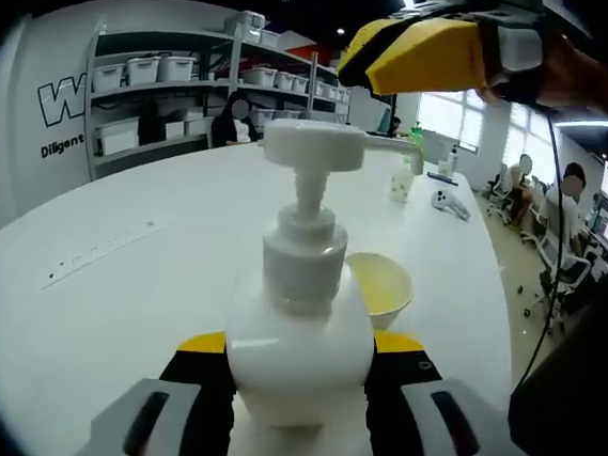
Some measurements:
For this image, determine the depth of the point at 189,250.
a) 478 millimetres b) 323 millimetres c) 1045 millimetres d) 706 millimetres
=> b) 323 millimetres
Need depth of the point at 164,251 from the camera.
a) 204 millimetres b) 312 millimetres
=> b) 312 millimetres
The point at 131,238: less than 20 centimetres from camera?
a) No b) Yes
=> a) No
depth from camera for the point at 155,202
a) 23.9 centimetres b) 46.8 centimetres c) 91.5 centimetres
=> b) 46.8 centimetres
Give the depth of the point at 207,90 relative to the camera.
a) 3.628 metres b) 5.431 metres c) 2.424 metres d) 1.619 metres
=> c) 2.424 metres
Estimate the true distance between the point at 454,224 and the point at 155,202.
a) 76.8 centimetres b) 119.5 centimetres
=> a) 76.8 centimetres
